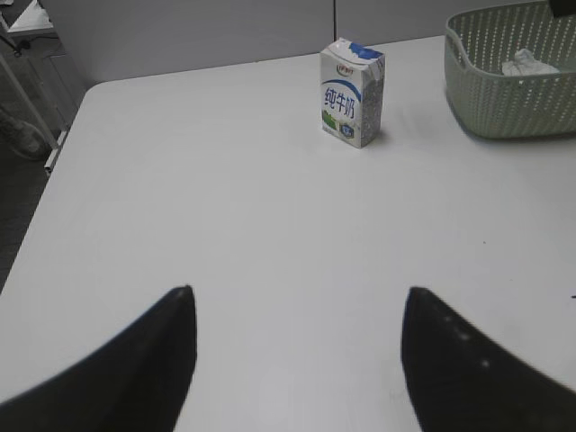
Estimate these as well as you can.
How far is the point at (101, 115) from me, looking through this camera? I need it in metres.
0.606 metres, roughly.
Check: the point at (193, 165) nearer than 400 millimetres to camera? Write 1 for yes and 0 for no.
0
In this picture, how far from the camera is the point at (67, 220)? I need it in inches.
I'd say 18.6 inches.
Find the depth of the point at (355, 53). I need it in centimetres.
I'd estimate 46.0 centimetres.
